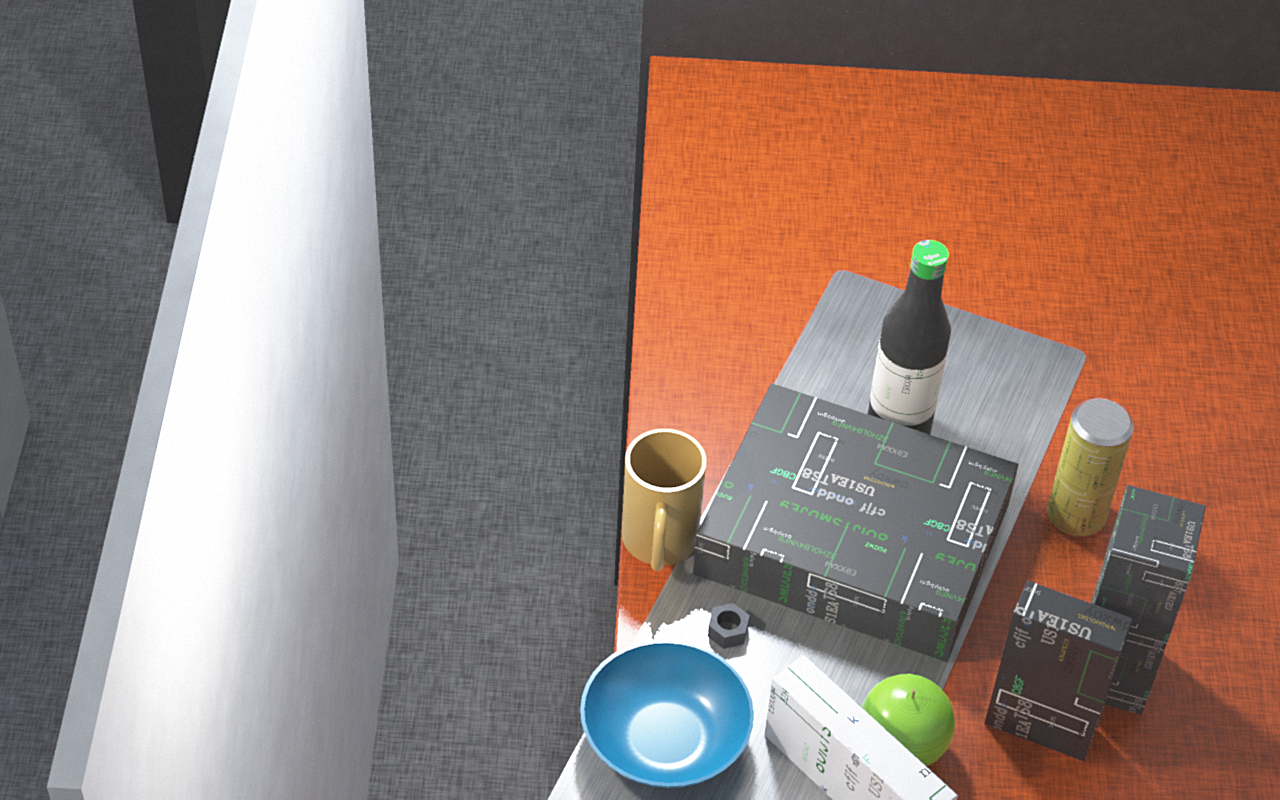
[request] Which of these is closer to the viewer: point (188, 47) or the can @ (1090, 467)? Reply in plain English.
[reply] The can @ (1090, 467), it seems.
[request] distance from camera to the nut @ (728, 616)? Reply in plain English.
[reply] The depth is 6.8 feet.
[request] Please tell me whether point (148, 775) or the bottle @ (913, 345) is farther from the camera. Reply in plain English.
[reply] It would be the bottle @ (913, 345).
